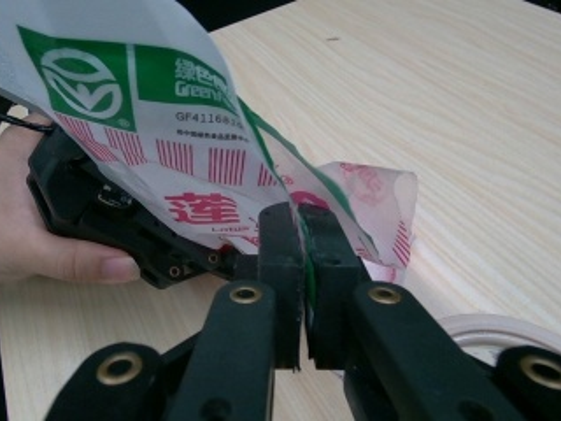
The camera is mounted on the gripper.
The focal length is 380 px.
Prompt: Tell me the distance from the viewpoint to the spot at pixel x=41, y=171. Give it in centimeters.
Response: approximately 16.3 centimetres

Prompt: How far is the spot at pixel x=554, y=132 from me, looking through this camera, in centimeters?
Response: approximately 31.5 centimetres

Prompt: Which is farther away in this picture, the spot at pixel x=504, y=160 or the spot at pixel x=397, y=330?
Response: the spot at pixel x=504, y=160

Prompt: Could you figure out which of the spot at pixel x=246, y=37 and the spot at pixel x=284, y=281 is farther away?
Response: the spot at pixel x=246, y=37

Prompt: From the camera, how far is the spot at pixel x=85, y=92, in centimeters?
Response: approximately 10.6 centimetres

